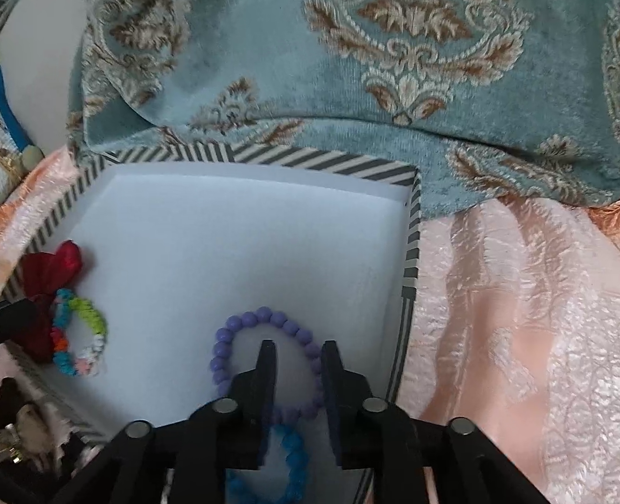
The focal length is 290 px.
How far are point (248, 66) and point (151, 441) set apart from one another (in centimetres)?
30.9

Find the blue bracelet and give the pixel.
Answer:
[291, 460]

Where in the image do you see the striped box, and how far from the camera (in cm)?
(410, 273), 14.6 cm

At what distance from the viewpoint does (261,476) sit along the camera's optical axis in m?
0.11

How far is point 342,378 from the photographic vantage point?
9.2 centimetres

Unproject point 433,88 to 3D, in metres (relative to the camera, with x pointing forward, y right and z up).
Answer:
(0.213, 0.113, 0.149)

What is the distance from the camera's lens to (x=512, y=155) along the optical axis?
0.22 metres

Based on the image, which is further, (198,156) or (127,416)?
(198,156)

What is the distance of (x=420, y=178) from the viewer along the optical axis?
0.17 meters

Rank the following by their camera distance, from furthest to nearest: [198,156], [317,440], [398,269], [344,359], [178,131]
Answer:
[178,131]
[198,156]
[398,269]
[344,359]
[317,440]

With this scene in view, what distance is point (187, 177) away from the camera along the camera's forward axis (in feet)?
0.82

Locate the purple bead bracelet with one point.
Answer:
[244, 322]

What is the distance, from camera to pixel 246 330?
15.9cm

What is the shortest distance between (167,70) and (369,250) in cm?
31.6

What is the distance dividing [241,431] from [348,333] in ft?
0.32

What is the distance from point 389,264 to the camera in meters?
0.18

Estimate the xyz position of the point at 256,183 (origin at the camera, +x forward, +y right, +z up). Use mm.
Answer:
(234, -44, 57)

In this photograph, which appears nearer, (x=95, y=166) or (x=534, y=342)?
(x=534, y=342)

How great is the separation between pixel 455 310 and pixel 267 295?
0.12 metres

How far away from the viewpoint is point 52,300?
16.8cm
